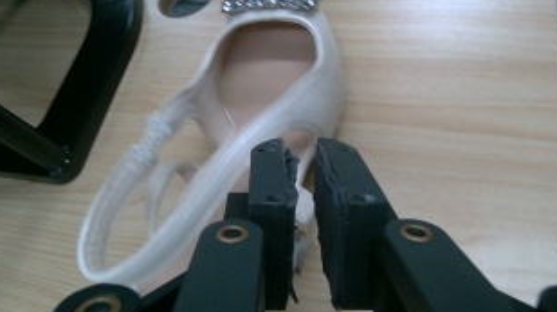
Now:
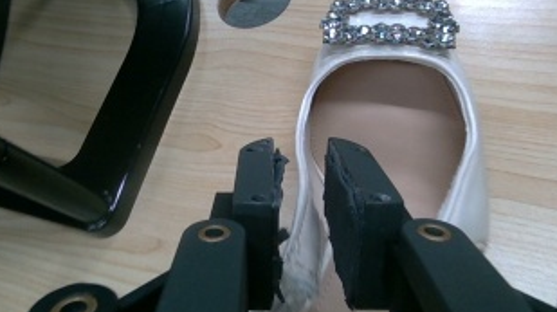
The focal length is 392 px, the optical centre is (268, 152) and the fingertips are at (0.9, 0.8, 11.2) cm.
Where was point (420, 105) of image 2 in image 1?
[298, 57]
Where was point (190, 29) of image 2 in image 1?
[133, 21]
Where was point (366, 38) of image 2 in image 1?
[251, 6]
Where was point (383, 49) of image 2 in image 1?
[262, 13]
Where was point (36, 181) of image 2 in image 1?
[3, 125]
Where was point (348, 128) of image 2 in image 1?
[248, 79]
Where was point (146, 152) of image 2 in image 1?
[97, 117]
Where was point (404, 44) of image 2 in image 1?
[278, 8]
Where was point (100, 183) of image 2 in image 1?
[59, 140]
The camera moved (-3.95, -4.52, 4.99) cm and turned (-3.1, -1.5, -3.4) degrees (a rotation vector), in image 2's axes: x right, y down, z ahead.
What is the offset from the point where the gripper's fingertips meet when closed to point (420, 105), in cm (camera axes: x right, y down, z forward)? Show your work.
Match in image 1: (298, 57)
Lens distortion: small
Corrected for the turn = (298, 57) rotated by (3.1, 1.5, 3.4) degrees = (315, 36)
Disparity in x = 315 − 420 = -105 px
Pixels from centre = 315 − 268 = 47 px
Depth = (focal length × move right − pixels from centre × move ahead) / disparity = (392 × (-3.95) − 47 × 4.99) / (-105) = (-1548.4 − 234.53) / (-105) = -1782.93 / (-105) = 17.0 cm
Right of the camera = (x − centre x) × depth / focal length = (420 − 268) × 17.0 / 392 = 6.6 cm
Down from the camera = (y − centre y) × depth / focal length = (105 − 152) × 17.0 / 392 = -2.0 cm
Offset = (right, down, depth) − fingertips = (6.6, -2.0, 17.0) − (0.9, 0.8, 11.2) = (5.7, -2.8, 5.8) cm
Between the fingers? no
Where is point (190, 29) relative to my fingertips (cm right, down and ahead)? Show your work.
Match in image 1: (133, 21)
Lens distortion: small
Corrected for the turn = (133, 21) rotated by (3.1, 1.5, 3.4) degrees = (150, -9)
Disparity in x = 150 − 190 = -40 px
Pixels from centre = 150 − 268 = -118 px
Depth = (focal length × move right − pixels from centre × move ahead) / disparity = (392 × (-3.95) − (-118) × 4.99) / (-40) = (-1548.4 − (-588.82)) / (-40) = -959.58 / (-40) = 24.0 cm
Right of the camera = (x − centre x) × depth / focal length = (190 − 268) × 24.0 / 392 = -4.8 cm
Down from the camera = (y − centre y) × depth / focal length = (29 − 152) × 24.0 / 392 = -7.5 cm
Offset = (right, down, depth) − fingertips = (-4.8, -7.5, 24.0) − (0.9, 0.8, 11.2) = (-5.7, -8.3, 12.8) cm
Between the fingers? no
